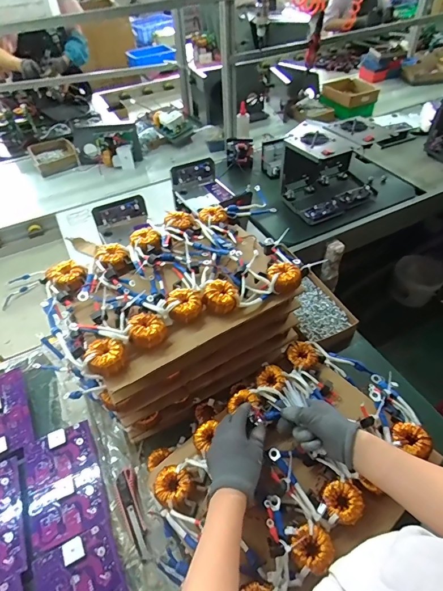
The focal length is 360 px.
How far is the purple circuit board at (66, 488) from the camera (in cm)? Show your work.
Endpoints: (67, 428), (66, 541)
Real size ≈ 21.0 cm
Size in the image = √((67 − 66)² + (541 − 428)²) = 113 px
Depth = focal length × real size ÷ size in the image = 360 × 21.0 ÷ 113 = 66.9 cm
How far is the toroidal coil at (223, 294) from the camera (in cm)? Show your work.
Endpoints: (220, 279), (220, 315)
Real size ≈ 6.4 cm
Size in the image = 315 − 279 = 36 px
Depth = focal length × real size ÷ size in the image = 360 × 6.4 ÷ 36 = 64.0 cm
